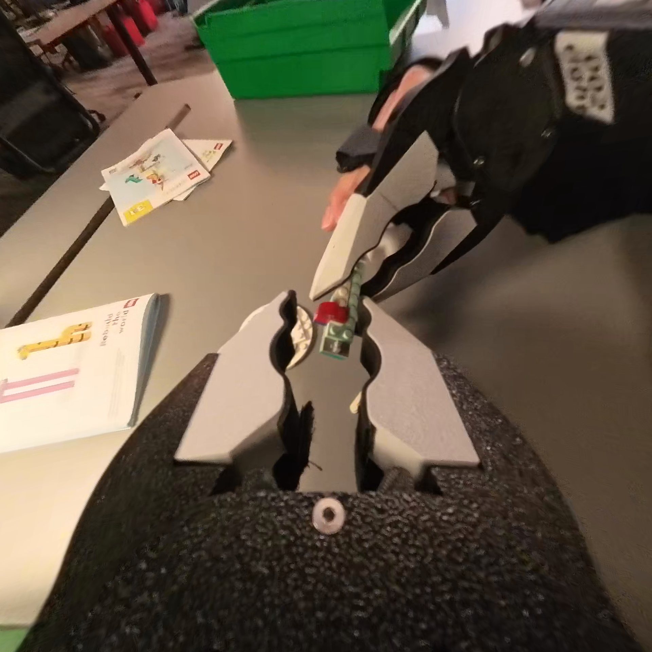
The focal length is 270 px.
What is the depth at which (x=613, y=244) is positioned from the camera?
20.5 cm

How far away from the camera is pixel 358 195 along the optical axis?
14.2 centimetres

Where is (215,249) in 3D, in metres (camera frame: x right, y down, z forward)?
(-0.118, -0.081, 0.291)

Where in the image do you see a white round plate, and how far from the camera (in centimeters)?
(304, 335), 21.2 centimeters

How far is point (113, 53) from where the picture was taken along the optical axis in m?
3.993

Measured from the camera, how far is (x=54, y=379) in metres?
0.236

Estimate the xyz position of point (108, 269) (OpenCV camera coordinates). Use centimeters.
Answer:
(-24.6, -6.4, 31.0)

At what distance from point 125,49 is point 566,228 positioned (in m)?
6.253

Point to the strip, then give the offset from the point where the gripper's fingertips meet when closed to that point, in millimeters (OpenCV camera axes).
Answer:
[337, 339], offset (6, 22, 2)

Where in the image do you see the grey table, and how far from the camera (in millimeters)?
(247, 230), 297 millimeters

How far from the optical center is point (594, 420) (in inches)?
6.08

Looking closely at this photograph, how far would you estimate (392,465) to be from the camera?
0.069 metres

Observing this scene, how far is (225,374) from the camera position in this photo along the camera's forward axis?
85mm

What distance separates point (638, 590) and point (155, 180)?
561mm

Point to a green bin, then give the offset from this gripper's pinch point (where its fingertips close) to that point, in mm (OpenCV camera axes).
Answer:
[304, 46], offset (-30, -362, 218)

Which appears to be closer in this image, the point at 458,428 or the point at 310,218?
the point at 458,428

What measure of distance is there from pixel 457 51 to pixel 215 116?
1.549ft

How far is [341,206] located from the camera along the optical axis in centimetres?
17.3

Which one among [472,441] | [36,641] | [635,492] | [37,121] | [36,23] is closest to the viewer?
[36,641]

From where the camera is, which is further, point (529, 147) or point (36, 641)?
point (529, 147)

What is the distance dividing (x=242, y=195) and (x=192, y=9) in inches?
179.53
